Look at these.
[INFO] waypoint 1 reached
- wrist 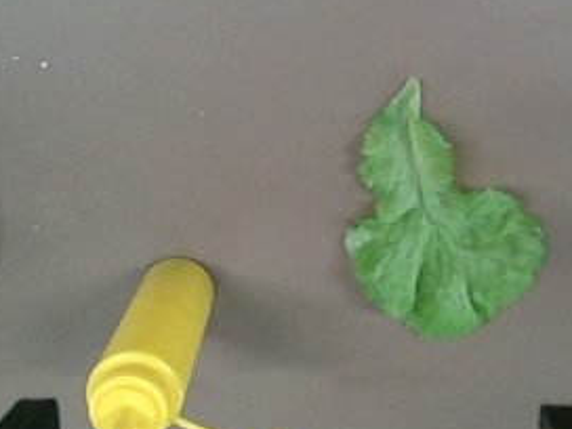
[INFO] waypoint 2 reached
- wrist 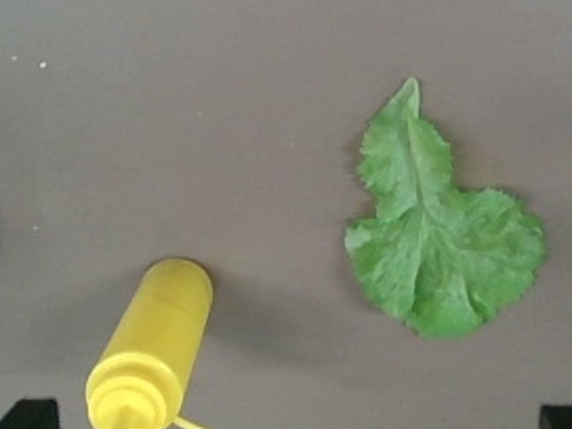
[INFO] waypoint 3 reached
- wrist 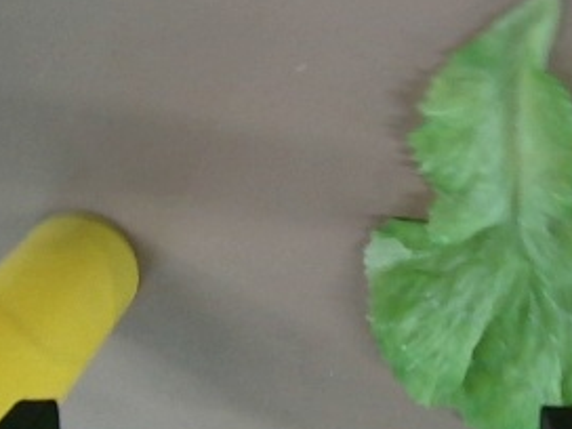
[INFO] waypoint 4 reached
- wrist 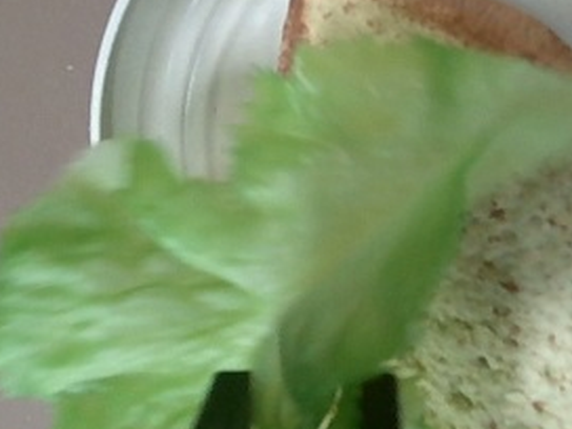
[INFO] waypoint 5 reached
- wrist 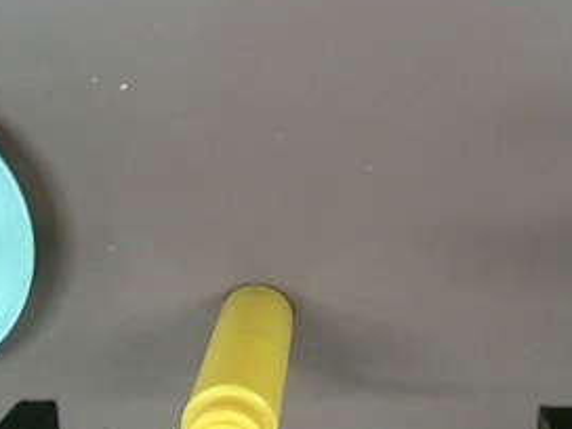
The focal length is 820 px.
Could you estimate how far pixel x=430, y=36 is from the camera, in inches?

19.0

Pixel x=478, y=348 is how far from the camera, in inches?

21.3

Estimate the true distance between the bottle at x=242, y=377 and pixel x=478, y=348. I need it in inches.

7.7

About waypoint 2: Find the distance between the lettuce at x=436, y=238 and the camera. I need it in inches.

20.5

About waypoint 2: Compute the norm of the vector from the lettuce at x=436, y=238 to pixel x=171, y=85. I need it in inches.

7.6

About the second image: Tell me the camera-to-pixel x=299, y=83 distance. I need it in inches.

19.9

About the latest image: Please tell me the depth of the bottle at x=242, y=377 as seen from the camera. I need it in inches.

16.4

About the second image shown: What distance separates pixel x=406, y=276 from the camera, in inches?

20.6

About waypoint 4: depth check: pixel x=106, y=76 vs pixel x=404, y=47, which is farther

pixel x=106, y=76

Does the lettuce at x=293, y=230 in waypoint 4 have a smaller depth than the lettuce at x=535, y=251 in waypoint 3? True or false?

True.

